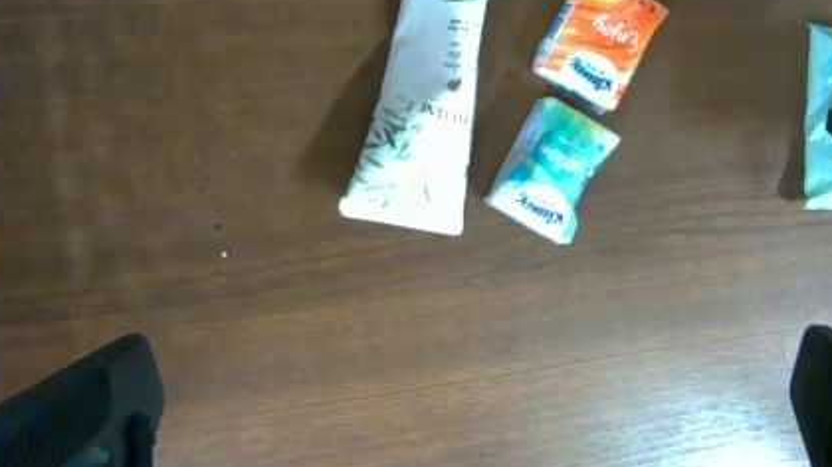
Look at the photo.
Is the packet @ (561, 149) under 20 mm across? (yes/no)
no
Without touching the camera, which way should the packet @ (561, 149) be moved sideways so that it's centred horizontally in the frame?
left
